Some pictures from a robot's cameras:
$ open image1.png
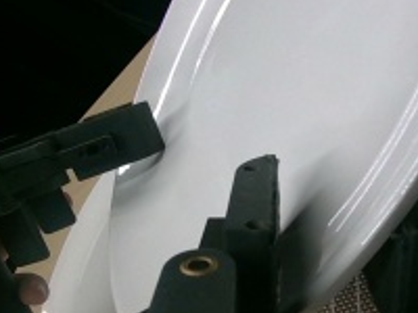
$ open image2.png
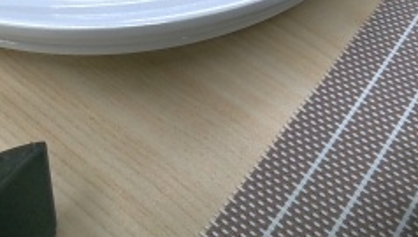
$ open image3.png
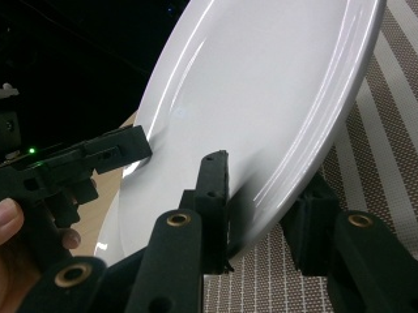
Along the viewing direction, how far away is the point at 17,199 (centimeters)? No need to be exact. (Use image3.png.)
It's roughly 19 cm from the lens.

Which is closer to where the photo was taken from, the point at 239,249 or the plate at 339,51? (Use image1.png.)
The point at 239,249 is the nearer one.

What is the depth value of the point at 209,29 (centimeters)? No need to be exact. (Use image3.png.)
It's roughly 21 cm from the lens.

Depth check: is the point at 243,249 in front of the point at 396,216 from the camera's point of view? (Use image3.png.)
yes

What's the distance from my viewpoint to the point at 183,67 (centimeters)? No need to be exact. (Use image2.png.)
Approximately 12 cm.

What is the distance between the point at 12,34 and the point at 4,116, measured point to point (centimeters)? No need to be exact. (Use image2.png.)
Straight line: 3 cm.

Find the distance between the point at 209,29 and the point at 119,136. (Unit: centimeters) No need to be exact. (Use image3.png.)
Around 10 cm, point to point.

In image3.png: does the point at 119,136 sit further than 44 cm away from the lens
no

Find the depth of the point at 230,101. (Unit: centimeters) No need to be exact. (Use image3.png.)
I'd say 17 cm.

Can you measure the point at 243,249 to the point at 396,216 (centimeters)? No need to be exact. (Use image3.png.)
Around 11 cm, point to point.

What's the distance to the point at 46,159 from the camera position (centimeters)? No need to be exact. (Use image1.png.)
I'd say 20 cm.

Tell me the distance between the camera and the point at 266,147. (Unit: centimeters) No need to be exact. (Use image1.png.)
15 cm from the camera.

